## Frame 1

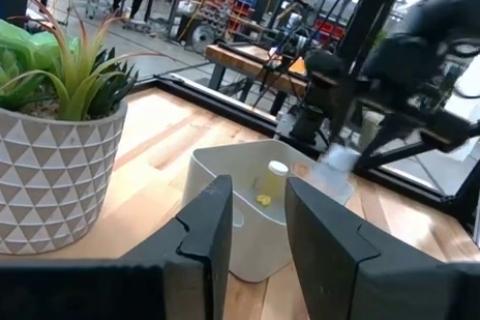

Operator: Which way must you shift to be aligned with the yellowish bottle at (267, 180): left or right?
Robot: right
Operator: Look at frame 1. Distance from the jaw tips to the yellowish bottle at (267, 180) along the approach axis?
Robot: around 312 mm
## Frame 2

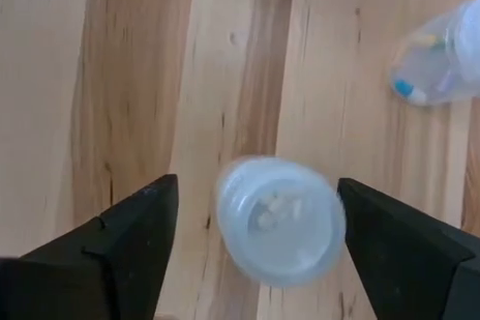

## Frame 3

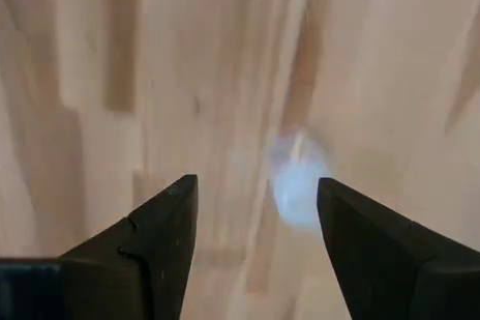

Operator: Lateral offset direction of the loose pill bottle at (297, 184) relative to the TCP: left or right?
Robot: right
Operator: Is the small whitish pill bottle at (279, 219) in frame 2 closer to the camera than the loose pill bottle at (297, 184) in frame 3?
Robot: yes
